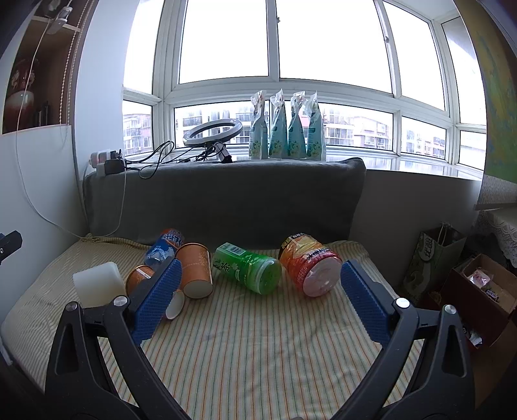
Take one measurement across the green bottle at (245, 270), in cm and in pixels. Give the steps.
Actual size ≈ 5.7 cm
Edge pixels: (240, 283), (252, 252)
Size in the image = √((252 − 240)² + (283 − 252)²) = 33 px
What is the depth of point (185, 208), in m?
0.479
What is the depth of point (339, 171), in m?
0.450
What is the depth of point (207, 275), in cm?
30.7
